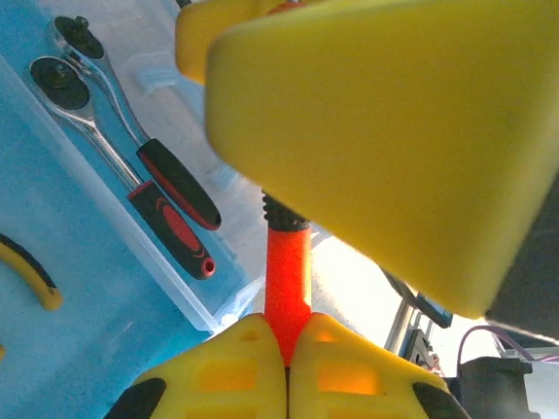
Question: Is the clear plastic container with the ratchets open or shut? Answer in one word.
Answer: Open

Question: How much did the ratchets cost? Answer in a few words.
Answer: Can't tell from the photo.

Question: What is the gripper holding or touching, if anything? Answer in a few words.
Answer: An orange-red and black handle.

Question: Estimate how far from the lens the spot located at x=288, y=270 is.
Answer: about 8.3 centimeters

